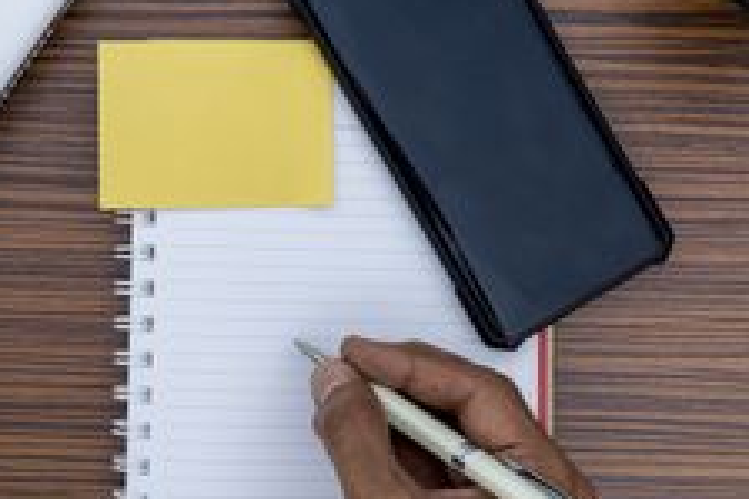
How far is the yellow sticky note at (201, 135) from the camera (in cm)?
63.5
